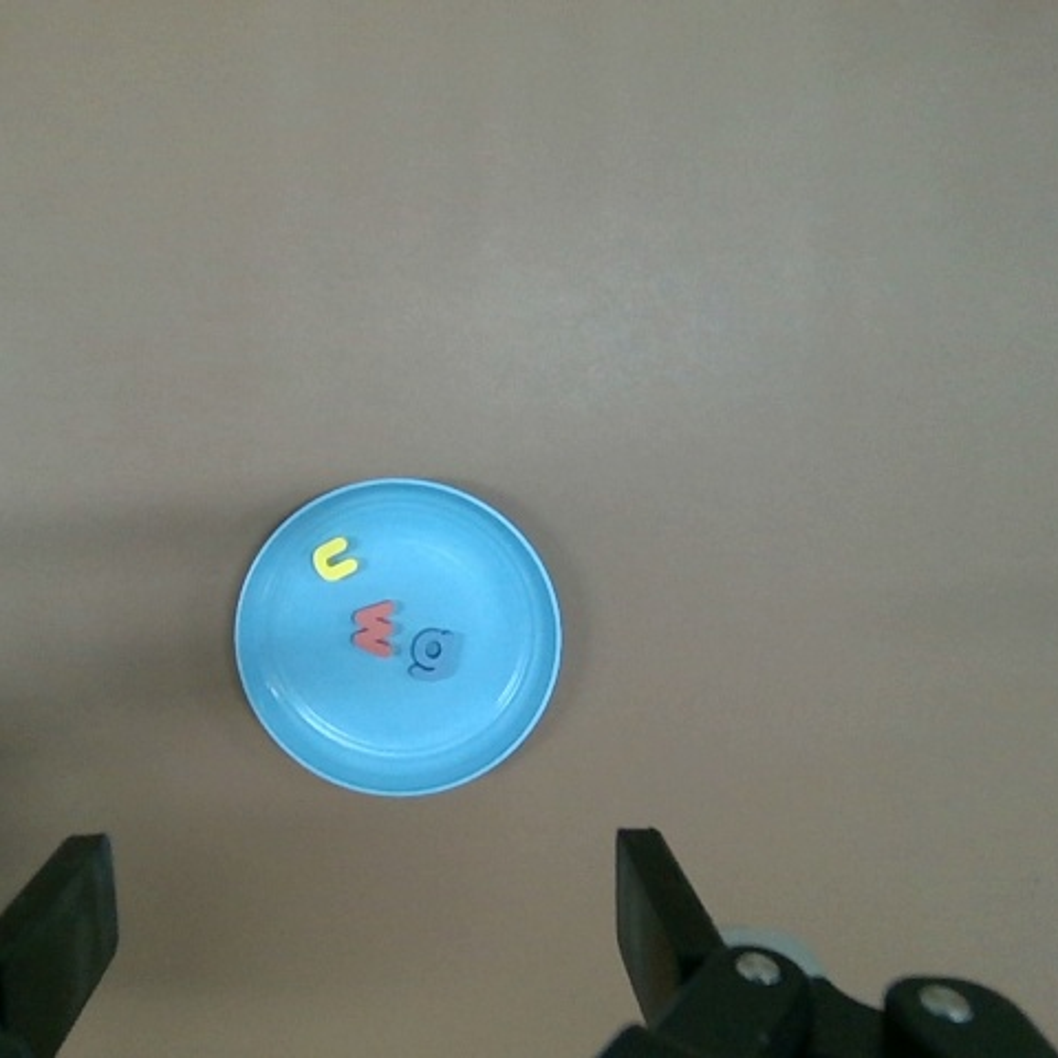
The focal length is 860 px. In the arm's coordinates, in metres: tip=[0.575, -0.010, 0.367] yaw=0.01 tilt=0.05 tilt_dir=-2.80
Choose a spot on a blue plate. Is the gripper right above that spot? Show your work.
Blue plate: at (397, 638)
Spot straight below the gripper: (428, 550)
Error right in the picture ≈ -0.021 m
Error up in the picture ≈ -0.055 m
Picture right, in the arm's axes = (cos(yaw), sin(yaw)) = (cos(0.01), sin(0.01)) = (1.000, 0.010)
Picture up, in the arm's axes = (-sin(yaw), cos(yaw)) = (-0.010, 1.000)
Move = error right × picture right + error up × picture up = -0.021 × (1.000, 0.010) + (-0.055) × (-0.010, 1.000) = (-0.020, -0.055) m
Goal = tip + move = (0.575, -0.010) + (-0.020, -0.055) = (0.555, -0.065) m
Distance to move = √((-0.020)² + (-0.055)²) = 0.059 m
Lined up (within 0.02 m)? 0.059 ≥ 0.02, so no
